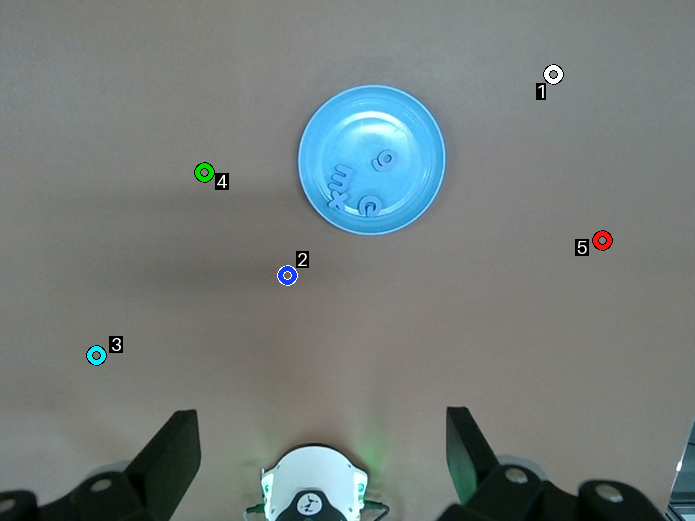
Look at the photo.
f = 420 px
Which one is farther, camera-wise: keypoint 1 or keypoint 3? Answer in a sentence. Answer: That would be keypoint 3.
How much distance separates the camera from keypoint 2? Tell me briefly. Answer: Estimated at 634 mm.
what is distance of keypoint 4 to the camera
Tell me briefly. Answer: Estimated at 584 mm.
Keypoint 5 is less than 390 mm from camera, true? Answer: No.
